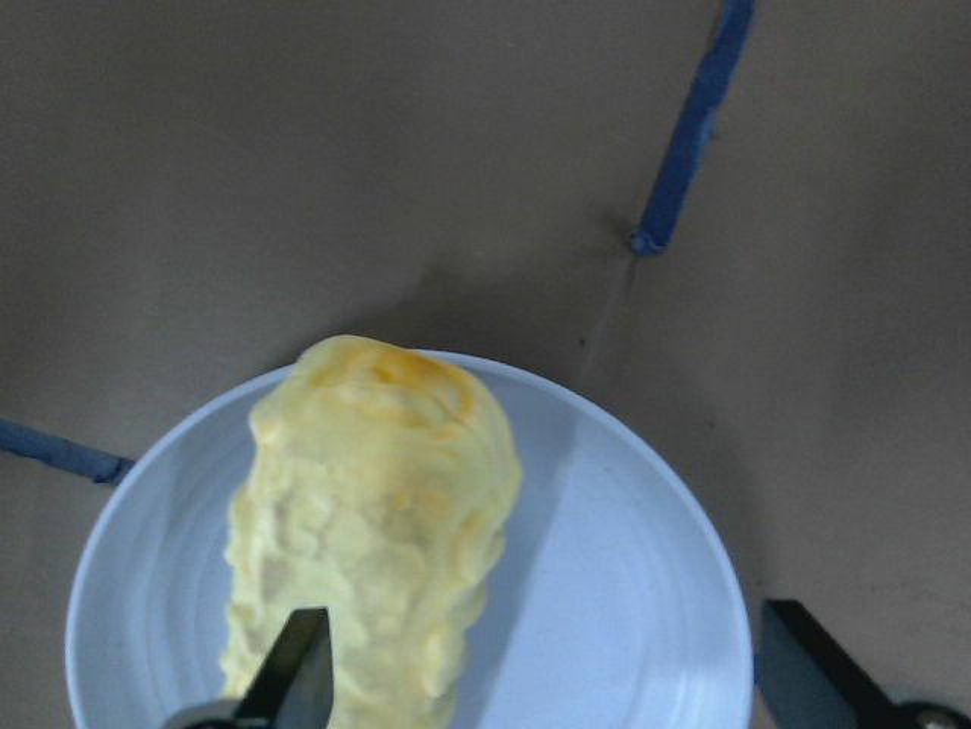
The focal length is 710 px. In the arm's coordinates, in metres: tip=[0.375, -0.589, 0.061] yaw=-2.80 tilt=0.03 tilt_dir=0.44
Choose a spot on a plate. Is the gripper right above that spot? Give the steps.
Plate: at (612, 626)
Going straight down, the gripper lands at: (533, 529)
Error right in the picture ≈ 0.024 m
Error up in the picture ≈ -0.032 m
Picture right, in the arm's axes = (cos(yaw), sin(yaw)) = (cos(-2.80), sin(-2.80)) = (-0.942, -0.335)
Picture up, in the arm's axes = (-sin(yaw), cos(yaw)) = (0.335, -0.942)
Move = error right * picture right + error up * picture up = 0.024 * (-0.942, -0.335) + (-0.032) * (0.335, -0.942) = (-0.033, 0.022) m
Goal = tip + move = (0.375, -0.589) + (-0.033, 0.022) = (0.342, -0.567) m
Distance to move = sqrt((-0.033)^2 + 0.022^2) = 0.040 m
Lined up (within 0.02 m)? 0.040 >= 0.02, so no
